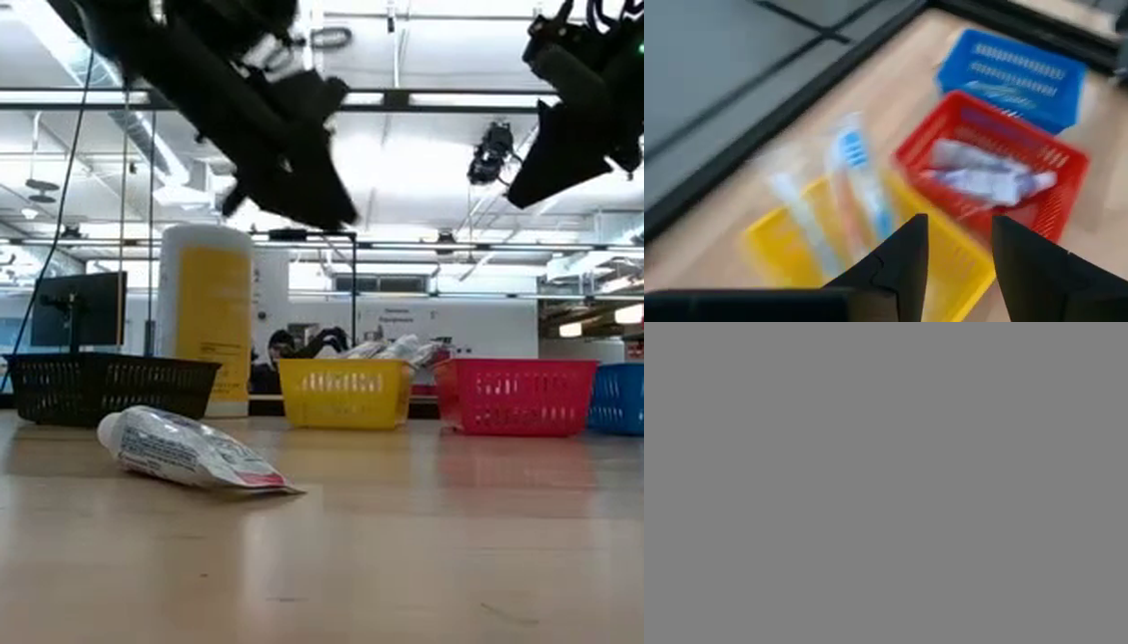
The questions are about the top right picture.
What about the yellow tray at (x=954, y=280), within 7 centimeters of the jaw tips?
(a) No
(b) Yes
a
